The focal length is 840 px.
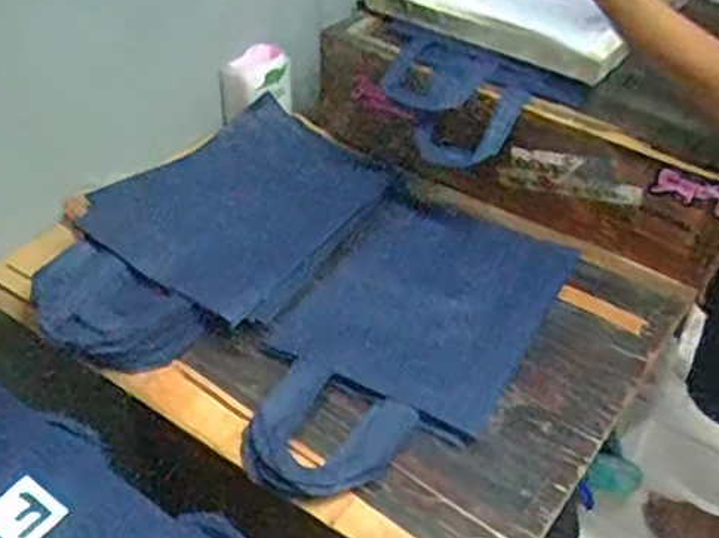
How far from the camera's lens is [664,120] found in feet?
3.809

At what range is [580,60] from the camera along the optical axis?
1104 millimetres

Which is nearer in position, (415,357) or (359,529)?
(359,529)

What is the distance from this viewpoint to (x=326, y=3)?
4.491 ft

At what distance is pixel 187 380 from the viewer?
885mm

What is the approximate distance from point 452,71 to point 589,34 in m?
0.294

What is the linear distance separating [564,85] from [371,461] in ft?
2.065

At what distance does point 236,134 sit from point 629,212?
0.563 m

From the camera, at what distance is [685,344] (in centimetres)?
198.7

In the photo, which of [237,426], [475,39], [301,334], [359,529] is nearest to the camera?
[359,529]

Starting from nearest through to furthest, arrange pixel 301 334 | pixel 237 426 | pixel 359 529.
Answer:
pixel 359 529, pixel 237 426, pixel 301 334

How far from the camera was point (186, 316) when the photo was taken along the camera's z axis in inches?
36.53

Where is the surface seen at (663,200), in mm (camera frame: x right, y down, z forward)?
(363, -81, 1010)

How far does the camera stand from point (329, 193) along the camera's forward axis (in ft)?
3.852

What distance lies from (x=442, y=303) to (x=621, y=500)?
0.973 m

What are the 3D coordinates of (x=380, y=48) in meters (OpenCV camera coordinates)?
(0.029, -0.305, 1.156)

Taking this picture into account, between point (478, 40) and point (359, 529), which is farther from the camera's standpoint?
point (478, 40)

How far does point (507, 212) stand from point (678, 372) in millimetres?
1111

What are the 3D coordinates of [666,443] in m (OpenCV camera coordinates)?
(0.653, 0.372, 1.805)

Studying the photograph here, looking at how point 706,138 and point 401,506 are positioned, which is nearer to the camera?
point 401,506

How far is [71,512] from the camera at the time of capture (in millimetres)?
735

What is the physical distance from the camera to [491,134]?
109.3 cm

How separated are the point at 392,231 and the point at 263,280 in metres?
0.194
